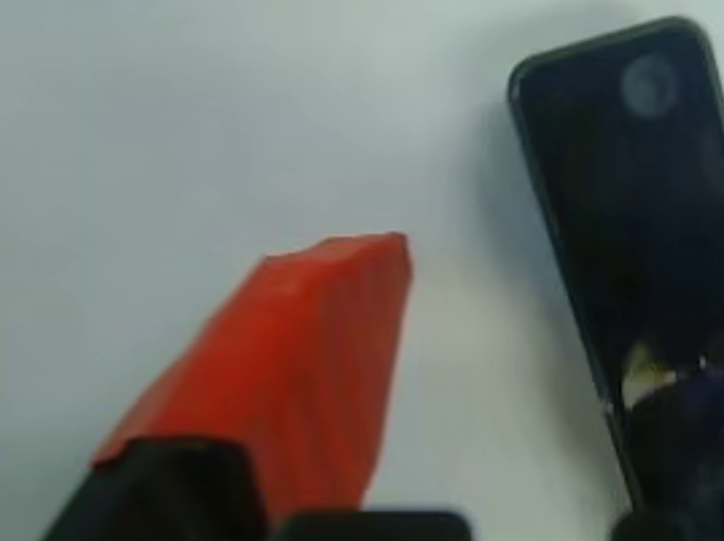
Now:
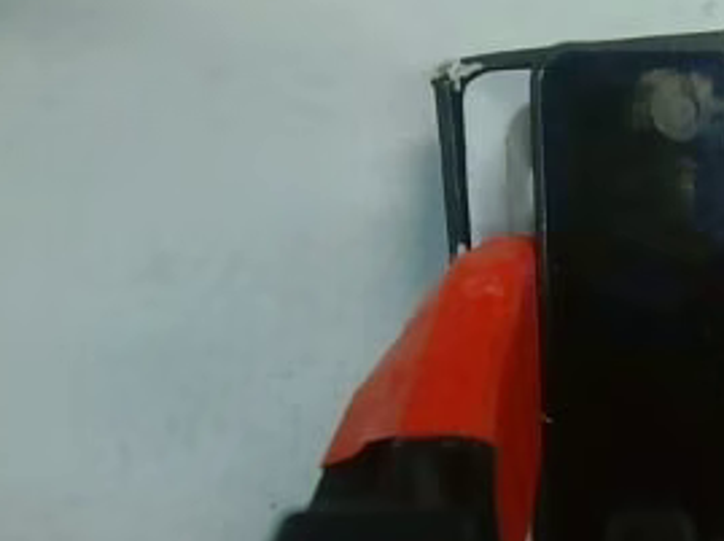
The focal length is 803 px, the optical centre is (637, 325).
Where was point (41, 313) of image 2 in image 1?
out of view
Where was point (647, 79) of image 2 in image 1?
moved
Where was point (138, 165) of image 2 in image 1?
out of view
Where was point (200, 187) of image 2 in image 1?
out of view
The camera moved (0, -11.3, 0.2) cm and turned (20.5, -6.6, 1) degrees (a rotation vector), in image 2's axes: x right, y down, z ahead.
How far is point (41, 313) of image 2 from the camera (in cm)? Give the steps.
Same point in image 1: out of view, so can't triangulate
Depth by eye ~ 14.3 cm
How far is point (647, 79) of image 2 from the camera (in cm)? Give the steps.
Same point in image 1: it moved, so can't triangulate
Depth by eye ~ 11.1 cm
